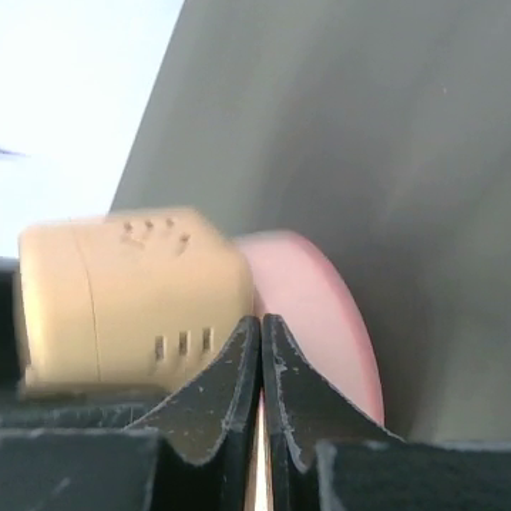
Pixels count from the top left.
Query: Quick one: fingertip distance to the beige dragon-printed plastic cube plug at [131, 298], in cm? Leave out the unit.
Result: 3.5
